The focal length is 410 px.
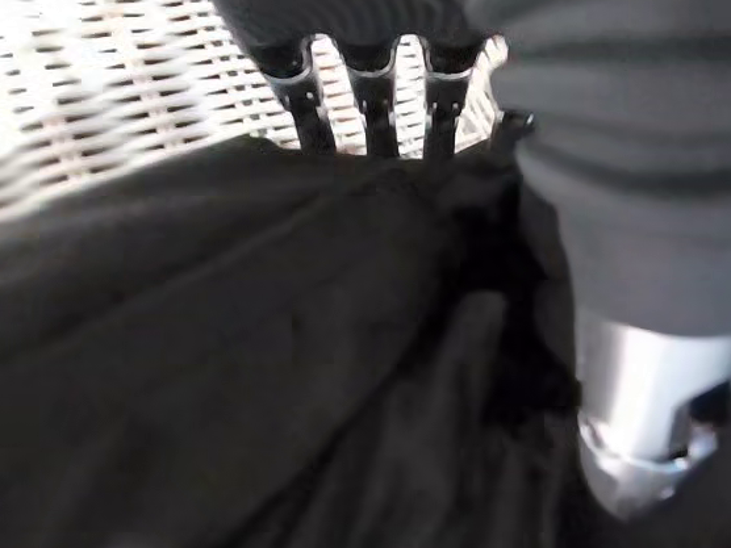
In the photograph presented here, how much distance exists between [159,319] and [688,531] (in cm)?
11.7

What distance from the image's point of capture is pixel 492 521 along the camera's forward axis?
104 mm

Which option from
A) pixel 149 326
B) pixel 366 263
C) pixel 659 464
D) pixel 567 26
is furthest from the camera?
pixel 366 263

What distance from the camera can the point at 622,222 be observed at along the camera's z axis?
53mm

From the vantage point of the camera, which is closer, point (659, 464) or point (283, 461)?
point (659, 464)

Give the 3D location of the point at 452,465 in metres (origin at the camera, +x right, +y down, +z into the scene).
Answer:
(0.023, 0.051, 0.106)

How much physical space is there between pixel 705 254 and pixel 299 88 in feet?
0.33

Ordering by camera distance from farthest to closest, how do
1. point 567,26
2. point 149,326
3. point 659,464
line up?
point 149,326
point 659,464
point 567,26

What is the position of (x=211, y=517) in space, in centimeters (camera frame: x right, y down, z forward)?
(-3.4, 5.4, 9.1)

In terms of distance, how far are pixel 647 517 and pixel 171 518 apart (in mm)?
98

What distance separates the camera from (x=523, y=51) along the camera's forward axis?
54 millimetres

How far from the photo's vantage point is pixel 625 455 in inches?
2.80

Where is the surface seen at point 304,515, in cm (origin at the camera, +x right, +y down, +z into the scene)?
(-1.5, 6.0, 10.1)

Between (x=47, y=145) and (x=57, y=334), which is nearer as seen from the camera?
(x=57, y=334)

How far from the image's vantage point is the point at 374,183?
5.05 inches

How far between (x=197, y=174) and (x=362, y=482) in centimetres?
9.5

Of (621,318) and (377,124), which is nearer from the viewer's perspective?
(621,318)

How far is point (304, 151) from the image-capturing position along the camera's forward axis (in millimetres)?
132

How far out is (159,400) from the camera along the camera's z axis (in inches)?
3.76

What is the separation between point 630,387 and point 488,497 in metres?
0.06

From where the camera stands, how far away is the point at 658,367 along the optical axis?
6.0cm

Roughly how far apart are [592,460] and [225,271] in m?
0.10

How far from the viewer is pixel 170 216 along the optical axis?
0.350ft
